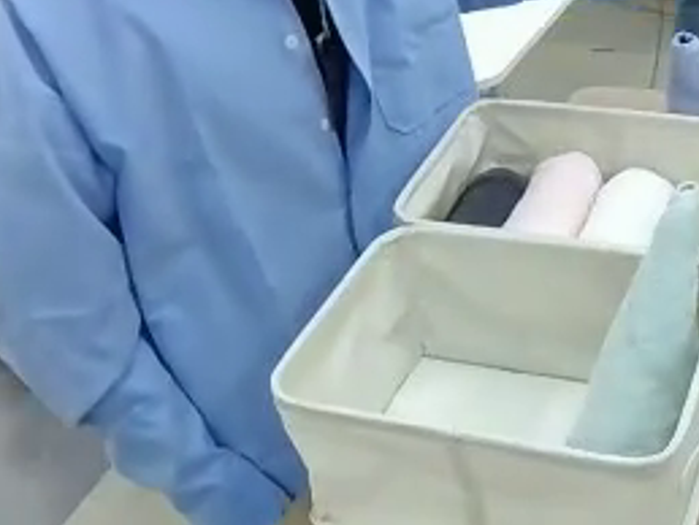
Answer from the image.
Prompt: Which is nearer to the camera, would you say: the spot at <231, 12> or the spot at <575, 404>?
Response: Closer: the spot at <231, 12>

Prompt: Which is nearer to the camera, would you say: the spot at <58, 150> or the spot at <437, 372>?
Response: Closer: the spot at <58, 150>

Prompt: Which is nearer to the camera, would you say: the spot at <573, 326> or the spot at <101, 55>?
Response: Closer: the spot at <101, 55>

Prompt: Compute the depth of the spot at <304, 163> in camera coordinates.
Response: That's 74 centimeters.

